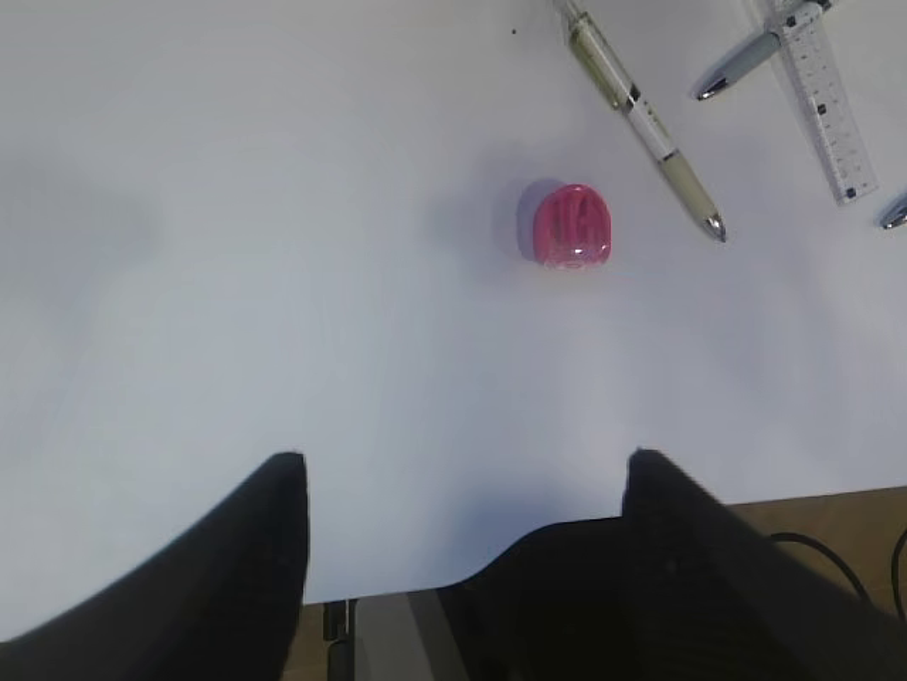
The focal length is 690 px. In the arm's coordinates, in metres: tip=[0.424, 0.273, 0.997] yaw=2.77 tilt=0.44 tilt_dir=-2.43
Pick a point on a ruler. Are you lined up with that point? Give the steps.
Ruler: at (795, 41)
Going straight down, the gripper lands at: (362, 392)
Error right in the image ≈ 0.232 m
Error up in the image ≈ 0.188 m
Image right, in the arm's axes = (cos(yaw), sin(yaw)) = (cos(2.77), sin(2.77)) = (-0.932, 0.363)
Image up, in the arm's axes = (-sin(yaw), cos(yaw)) = (-0.363, -0.932)
Move = error right · image right + error up · image up = 0.232 · (-0.932, 0.363) + 0.188 · (-0.363, -0.932) = (-0.284, -0.091) m
New position = tip + move = (0.424, 0.273) + (-0.284, -0.091) = (0.140, 0.182) m
Distance to move = √((-0.284)² + (-0.091)²) = 0.298 m
Lined up (within 0.02 m)? 0.298 ≥ 0.02, so no
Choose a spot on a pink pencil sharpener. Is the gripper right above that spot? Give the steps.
Pink pencil sharpener: at (571, 227)
Going straight down, the gripper lands at: (362, 392)
Error right in the image ≈ 0.101 m
Error up in the image ≈ 0.081 m
Image right, in the arm's axes = (cos(yaw), sin(yaw)) = (cos(2.77), sin(2.77)) = (-0.932, 0.363)
Image up, in the arm's axes = (-sin(yaw), cos(yaw)) = (-0.363, -0.932)
Move = error right · image right + error up · image up = 0.101 · (-0.932, 0.363) + 0.081 · (-0.363, -0.932) = (-0.124, -0.039) m
New position = tip + move = (0.424, 0.273) + (-0.124, -0.039) = (0.300, 0.234) m
Distance to move = √((-0.124)² + (-0.039)²) = 0.130 m
Lined up (within 0.02 m)? 0.130 ≥ 0.02, so no
